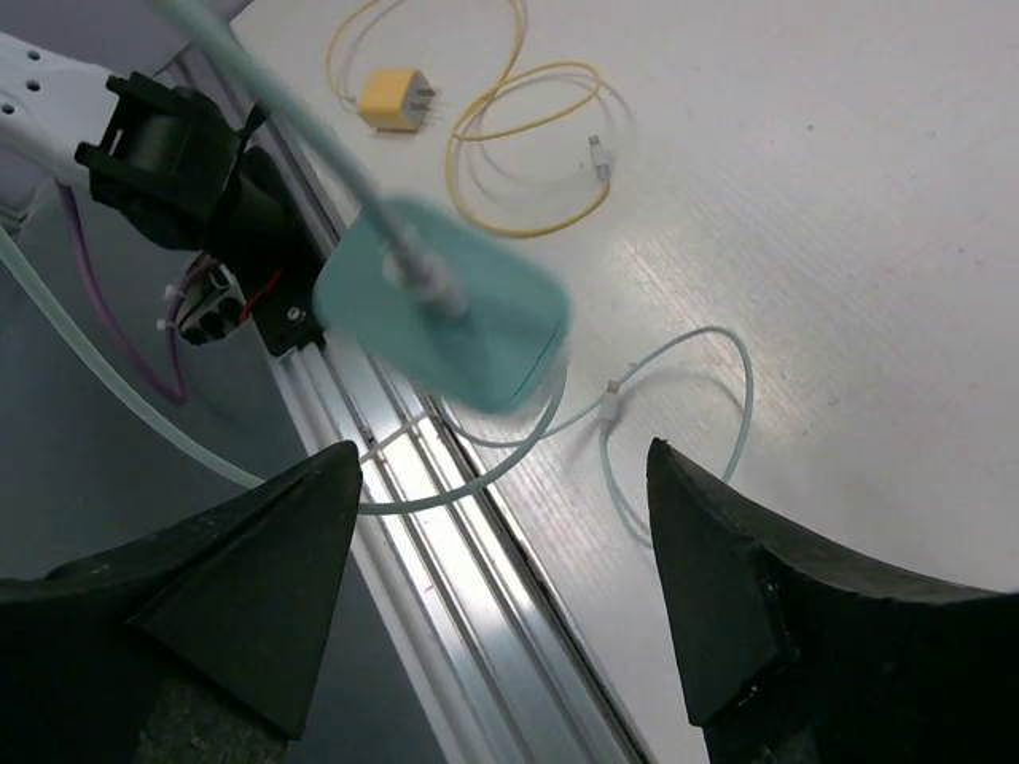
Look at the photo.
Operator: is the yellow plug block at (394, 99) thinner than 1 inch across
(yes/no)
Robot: no
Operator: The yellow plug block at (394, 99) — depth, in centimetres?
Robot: 46.8 centimetres
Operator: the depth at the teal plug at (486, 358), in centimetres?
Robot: 12.5 centimetres
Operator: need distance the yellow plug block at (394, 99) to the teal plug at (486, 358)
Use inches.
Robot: 16.1 inches
